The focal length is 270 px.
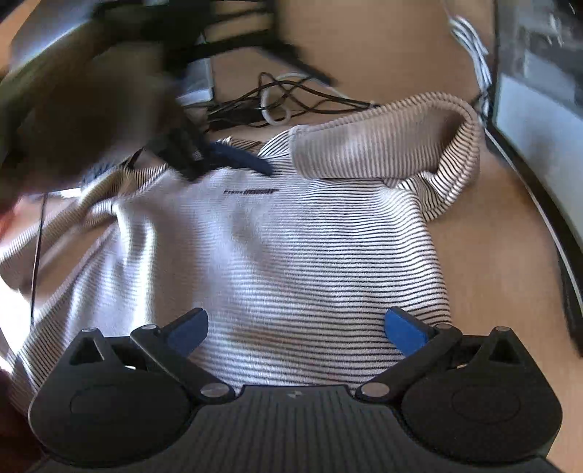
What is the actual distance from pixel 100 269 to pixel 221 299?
0.128m

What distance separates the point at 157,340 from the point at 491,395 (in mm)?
99

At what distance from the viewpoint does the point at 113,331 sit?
0.145 meters

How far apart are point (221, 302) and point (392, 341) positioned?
99mm

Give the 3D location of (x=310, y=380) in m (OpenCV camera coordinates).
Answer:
(0.007, 0.058, 0.113)

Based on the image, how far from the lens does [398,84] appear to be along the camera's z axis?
0.346m

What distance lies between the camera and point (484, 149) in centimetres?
28.8

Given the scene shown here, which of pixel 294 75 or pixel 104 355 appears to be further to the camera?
pixel 294 75

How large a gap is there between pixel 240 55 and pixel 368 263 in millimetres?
442

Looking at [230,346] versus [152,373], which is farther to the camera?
[230,346]

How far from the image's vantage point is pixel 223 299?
157 millimetres

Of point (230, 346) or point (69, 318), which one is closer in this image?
point (230, 346)

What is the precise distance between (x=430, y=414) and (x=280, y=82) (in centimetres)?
43.5

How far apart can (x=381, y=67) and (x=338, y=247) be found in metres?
0.355

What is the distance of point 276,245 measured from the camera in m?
0.173

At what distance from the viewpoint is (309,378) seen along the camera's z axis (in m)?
0.114

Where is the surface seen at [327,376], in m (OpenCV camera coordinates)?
(0.014, 0.055, 0.111)

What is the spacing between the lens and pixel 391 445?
4.1 cm

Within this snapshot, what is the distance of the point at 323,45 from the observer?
331mm

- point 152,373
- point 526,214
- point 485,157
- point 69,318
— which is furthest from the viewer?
point 485,157

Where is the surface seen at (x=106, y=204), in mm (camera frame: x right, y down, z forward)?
(-214, -55, 247)

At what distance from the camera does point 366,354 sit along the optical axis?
114 mm

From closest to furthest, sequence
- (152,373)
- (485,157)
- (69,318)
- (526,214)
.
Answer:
1. (152,373)
2. (69,318)
3. (526,214)
4. (485,157)
